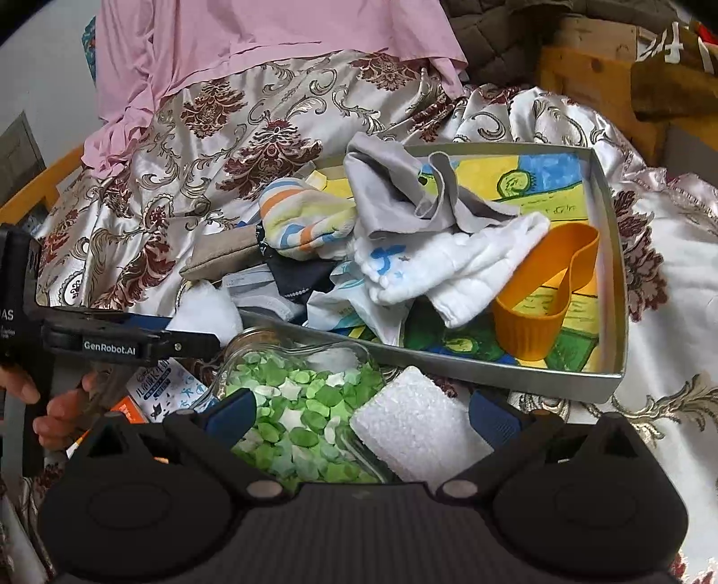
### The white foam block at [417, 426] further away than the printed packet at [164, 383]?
no

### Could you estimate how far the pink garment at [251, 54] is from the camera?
approx. 0.545 metres

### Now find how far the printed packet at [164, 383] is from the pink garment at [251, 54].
approx. 0.713 metres

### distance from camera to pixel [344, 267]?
approx. 0.224 metres

